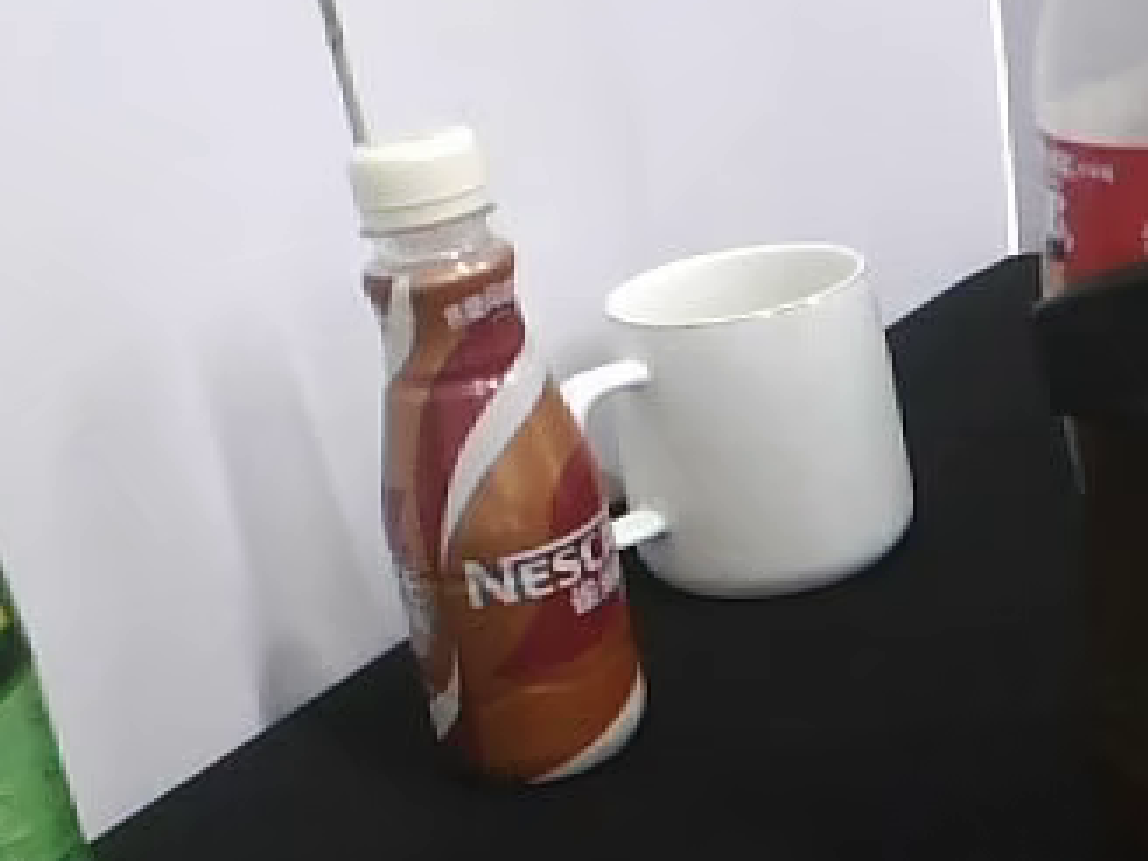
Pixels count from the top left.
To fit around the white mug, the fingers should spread 84 millimetres.
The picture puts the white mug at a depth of 505 millimetres.
